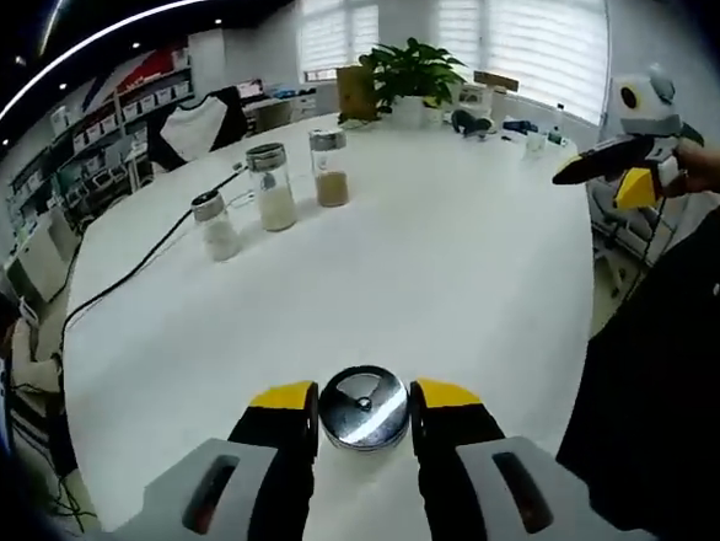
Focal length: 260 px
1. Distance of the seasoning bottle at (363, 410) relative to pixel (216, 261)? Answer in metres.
0.314
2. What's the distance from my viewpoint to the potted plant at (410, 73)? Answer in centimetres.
68.2
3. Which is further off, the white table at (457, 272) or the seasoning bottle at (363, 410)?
white table
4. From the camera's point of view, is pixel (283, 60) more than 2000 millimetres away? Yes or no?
Yes.
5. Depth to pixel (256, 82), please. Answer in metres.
2.397
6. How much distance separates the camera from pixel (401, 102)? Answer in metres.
0.781
